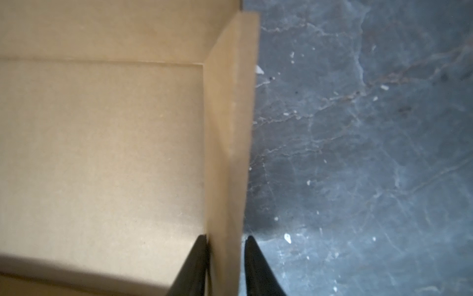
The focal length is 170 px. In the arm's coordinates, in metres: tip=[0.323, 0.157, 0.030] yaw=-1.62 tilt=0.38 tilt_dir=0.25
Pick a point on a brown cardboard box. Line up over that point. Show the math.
Brown cardboard box: pixel (127, 79)
Going straight down, the gripper lands at: (227, 222)
Gap right in the image ≈ -0.058 m
Gap up in the image ≈ 0.088 m
Image right, in the arm's axes = (cos(yaw), sin(yaw)) = (cos(-1.62), sin(-1.62)) = (-0.049, -0.999)
Image up, in the arm's axes = (-sin(yaw), cos(yaw)) = (0.999, -0.049)
Move = gap right × image right + gap up × image up = -0.058 × (-0.049, -0.999) + 0.088 × (0.999, -0.049) = (0.091, 0.054) m
Goal = tip + move = (0.323, 0.157) + (0.091, 0.054) = (0.414, 0.211) m
Distance to move = √(0.091² + 0.054²) = 0.106 m
Lined up before the move (within 0.02 m)? 0.106 ≥ 0.02, so no
